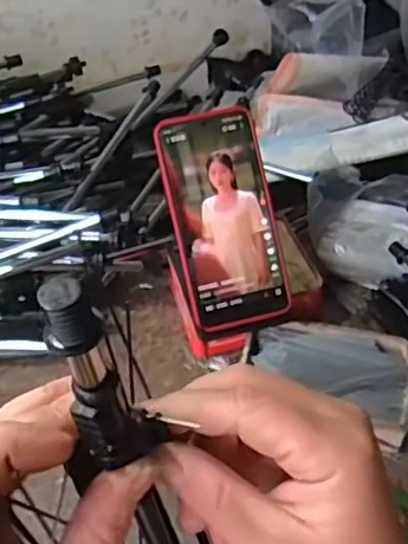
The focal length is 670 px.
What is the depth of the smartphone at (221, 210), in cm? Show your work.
Edge pixels: (202, 112), (244, 333)
Physical size across the view ≈ 17.2 cm
Size in the image = √((244 - 202)² + (333 - 112)²) = 225 px
Depth = focal length × physical size / size in the image = 670 × 17.2 / 225 = 51.2 cm
